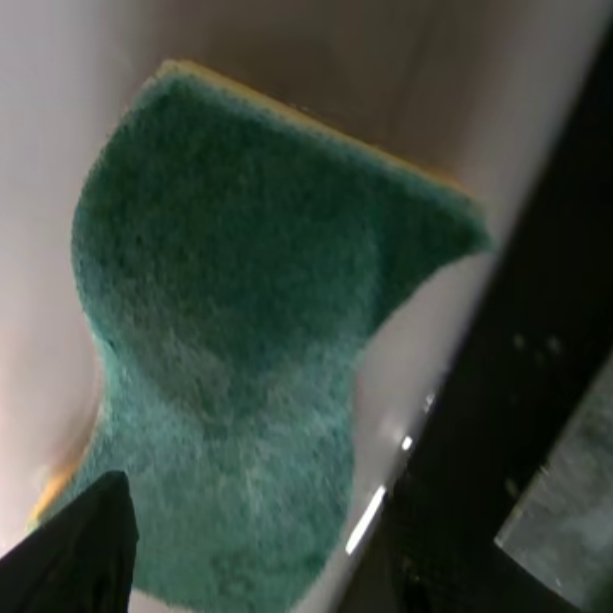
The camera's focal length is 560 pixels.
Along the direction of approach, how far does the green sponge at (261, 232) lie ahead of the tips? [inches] 0.9 in
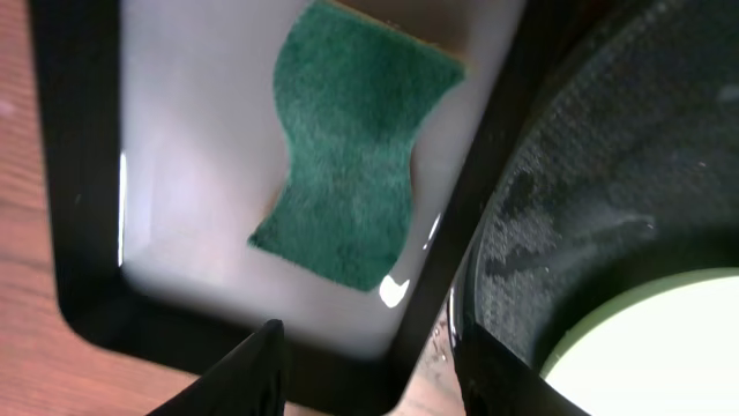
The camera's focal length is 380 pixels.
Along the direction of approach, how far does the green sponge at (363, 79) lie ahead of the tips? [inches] 3.1 in
